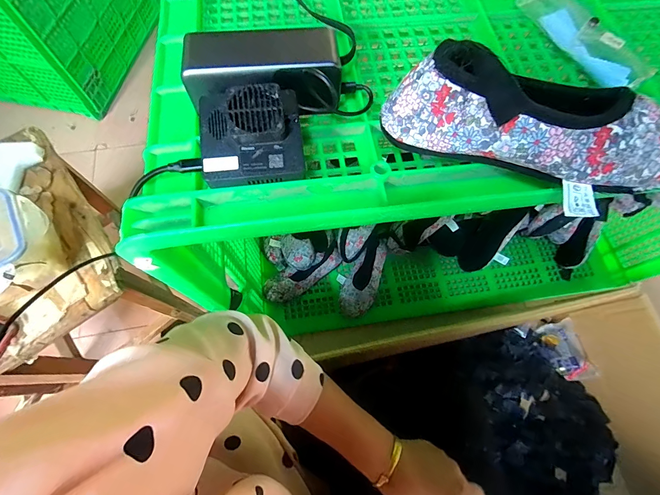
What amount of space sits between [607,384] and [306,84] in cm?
106.5

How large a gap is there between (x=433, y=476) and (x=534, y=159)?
0.319 meters

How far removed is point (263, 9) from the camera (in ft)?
1.214

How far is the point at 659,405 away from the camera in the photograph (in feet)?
2.289

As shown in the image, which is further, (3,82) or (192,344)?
(3,82)

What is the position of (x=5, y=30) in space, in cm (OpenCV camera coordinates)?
(-81.6, -54.5, 81.5)

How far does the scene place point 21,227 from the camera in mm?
386

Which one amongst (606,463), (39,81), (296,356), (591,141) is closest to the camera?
(591,141)

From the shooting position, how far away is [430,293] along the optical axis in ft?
2.950

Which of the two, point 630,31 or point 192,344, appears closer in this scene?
point 192,344

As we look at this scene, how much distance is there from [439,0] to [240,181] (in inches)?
13.45

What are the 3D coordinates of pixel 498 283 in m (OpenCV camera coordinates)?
(0.486, 0.104, 0.934)

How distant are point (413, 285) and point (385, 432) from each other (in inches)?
23.45

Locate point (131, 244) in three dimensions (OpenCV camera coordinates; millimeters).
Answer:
(-148, -2, 242)

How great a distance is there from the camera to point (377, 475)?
324 millimetres

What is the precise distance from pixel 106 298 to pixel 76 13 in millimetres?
982

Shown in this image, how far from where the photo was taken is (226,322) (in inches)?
11.90

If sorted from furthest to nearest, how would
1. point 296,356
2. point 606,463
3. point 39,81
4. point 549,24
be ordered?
point 39,81 > point 606,463 > point 549,24 > point 296,356

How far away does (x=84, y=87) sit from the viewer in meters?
1.003

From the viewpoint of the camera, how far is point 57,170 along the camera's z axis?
508mm

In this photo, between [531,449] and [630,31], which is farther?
[531,449]

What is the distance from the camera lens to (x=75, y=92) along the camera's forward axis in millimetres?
998

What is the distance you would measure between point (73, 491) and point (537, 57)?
1.654 ft
